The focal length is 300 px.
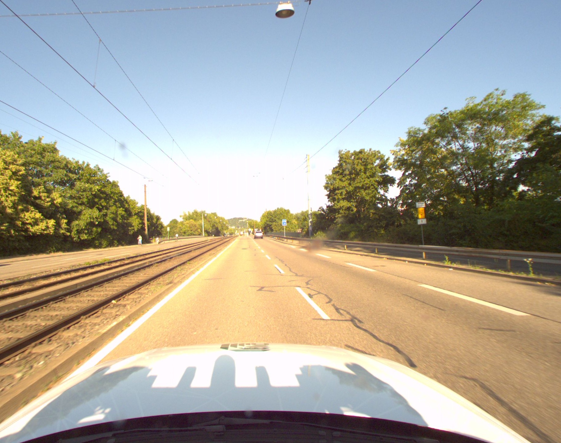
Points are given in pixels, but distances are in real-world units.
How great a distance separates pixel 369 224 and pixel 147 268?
1971cm

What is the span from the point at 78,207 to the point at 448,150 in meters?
39.0

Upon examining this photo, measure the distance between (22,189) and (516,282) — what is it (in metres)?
37.5

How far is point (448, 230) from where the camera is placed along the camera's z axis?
18.1 metres

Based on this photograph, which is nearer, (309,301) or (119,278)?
(309,301)

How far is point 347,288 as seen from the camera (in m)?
8.07

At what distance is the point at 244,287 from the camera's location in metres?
8.14

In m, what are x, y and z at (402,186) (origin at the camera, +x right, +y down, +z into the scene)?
(10.90, -3.10, 29.26)

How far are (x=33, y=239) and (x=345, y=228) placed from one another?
32.4m

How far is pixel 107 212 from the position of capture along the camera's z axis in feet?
131

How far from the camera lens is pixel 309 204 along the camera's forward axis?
150 feet

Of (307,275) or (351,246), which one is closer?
(307,275)

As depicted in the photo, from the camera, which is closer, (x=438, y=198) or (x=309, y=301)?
(x=309, y=301)

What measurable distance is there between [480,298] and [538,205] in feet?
35.8

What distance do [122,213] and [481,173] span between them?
138 ft

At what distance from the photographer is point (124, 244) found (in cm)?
4563

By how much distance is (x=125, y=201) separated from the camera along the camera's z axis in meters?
49.6

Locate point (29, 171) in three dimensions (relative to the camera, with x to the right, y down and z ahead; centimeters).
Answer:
(-2848, -561, 3036)

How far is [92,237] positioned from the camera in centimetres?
3620

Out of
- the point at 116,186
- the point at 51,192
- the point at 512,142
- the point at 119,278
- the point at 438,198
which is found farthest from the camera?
the point at 116,186

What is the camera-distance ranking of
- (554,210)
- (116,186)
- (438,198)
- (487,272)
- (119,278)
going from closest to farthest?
(119,278)
(487,272)
(554,210)
(438,198)
(116,186)

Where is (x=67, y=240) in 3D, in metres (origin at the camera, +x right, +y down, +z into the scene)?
(-25.68, 2.26, 32.57)

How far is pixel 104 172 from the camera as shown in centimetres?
4133
